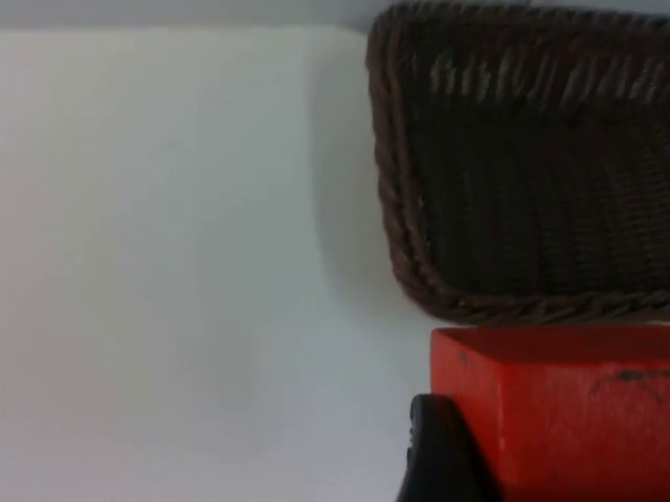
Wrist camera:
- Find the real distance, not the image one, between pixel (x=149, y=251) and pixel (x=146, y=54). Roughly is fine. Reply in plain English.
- Approximately 0.14 m.
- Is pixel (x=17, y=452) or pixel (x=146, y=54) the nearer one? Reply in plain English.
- Pixel (x=17, y=452) is closer.
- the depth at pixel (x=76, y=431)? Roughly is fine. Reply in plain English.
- Estimated at 0.32 m.
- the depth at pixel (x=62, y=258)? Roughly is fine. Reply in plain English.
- Depth: 0.35 m.
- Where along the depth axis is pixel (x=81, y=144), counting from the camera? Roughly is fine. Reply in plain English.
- I'd estimate 0.38 m.
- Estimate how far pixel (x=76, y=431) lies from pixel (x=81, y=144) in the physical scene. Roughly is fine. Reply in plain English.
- Around 0.17 m, point to point.
